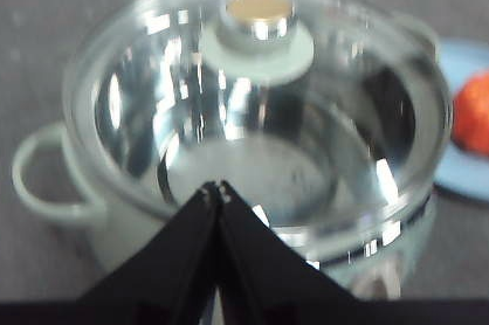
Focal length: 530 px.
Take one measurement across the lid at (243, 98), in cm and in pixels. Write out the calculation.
True size ≈ 23.9 cm
Edges: (64, 80), (449, 120)
Apparent size = √((449 - 64)² + (120 - 80)²) = 387 px
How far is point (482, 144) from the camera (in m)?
0.45
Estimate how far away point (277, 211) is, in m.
0.41
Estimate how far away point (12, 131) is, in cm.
49.0
